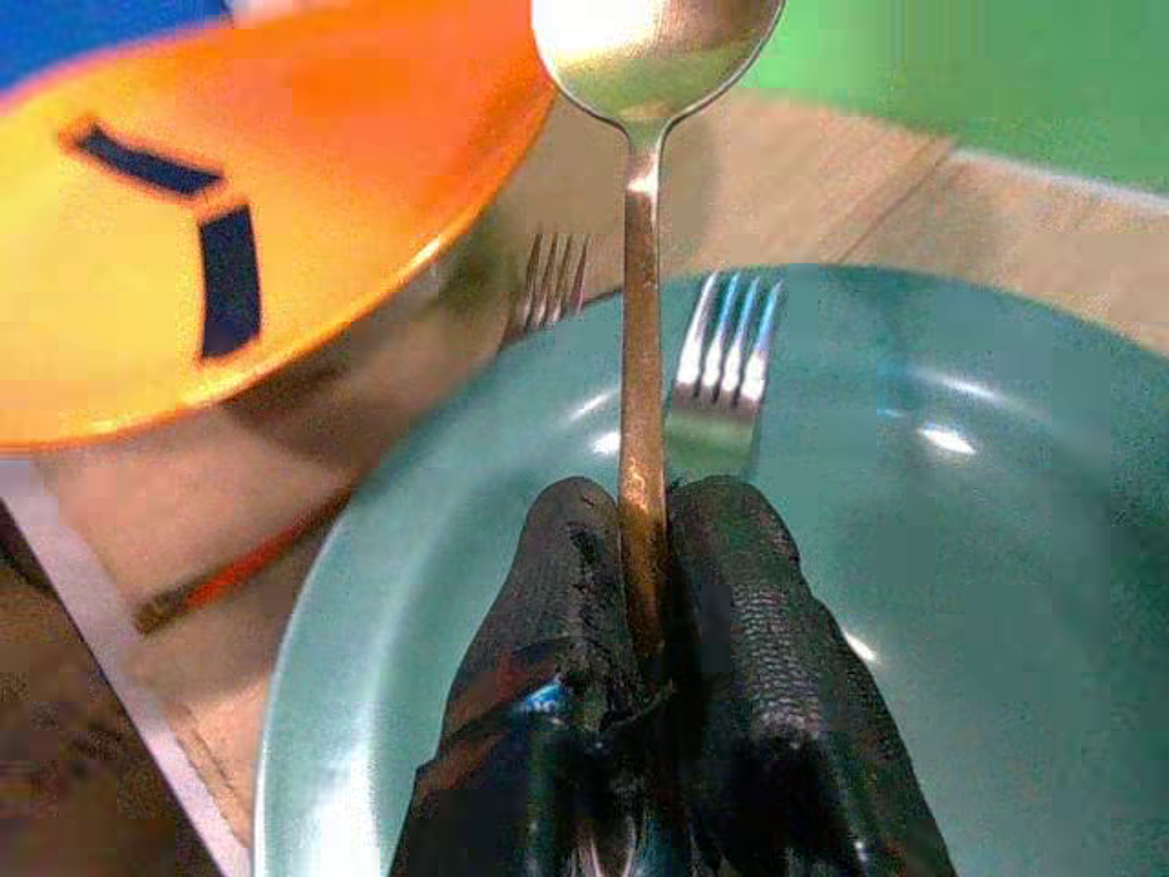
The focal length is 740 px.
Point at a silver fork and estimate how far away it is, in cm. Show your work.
Pixel: (720, 382)
Endpoints: (679, 369), (767, 385)
Size in the image = sqrt((767 - 679)**2 + (385 - 369)**2) = 89 px
True size ~ 2.1 cm
Distance = focal length * true size / size in the image = 740 * 2.1 / 89 = 17.5 cm
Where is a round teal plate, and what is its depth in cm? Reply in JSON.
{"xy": [963, 443], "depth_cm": 16.8}
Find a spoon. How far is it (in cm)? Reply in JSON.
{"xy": [640, 64], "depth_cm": 13.4}
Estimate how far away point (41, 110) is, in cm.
27.2
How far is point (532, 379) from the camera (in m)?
0.186
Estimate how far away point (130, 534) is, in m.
0.225
